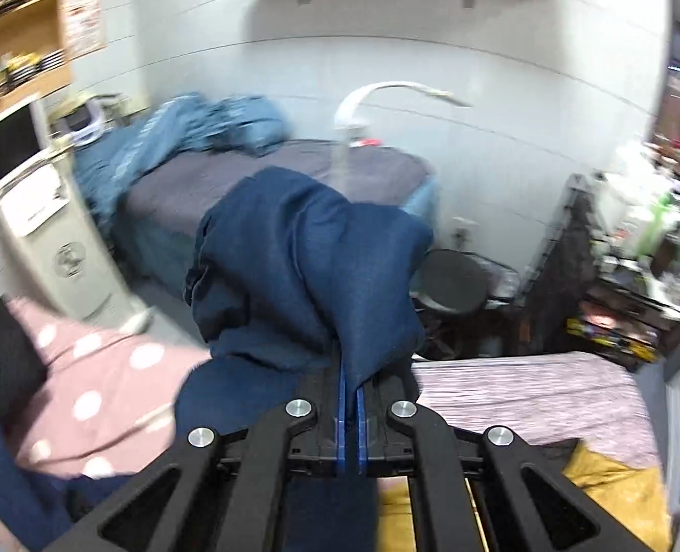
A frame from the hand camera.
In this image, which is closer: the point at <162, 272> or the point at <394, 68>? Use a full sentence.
In this photo, of the point at <162, 272> and the point at <394, 68>, the one closer to the camera is the point at <394, 68>.
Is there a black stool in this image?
yep
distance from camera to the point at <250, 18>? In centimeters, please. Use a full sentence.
The z-distance from the camera to the point at <250, 18> is 115.3 centimetres.
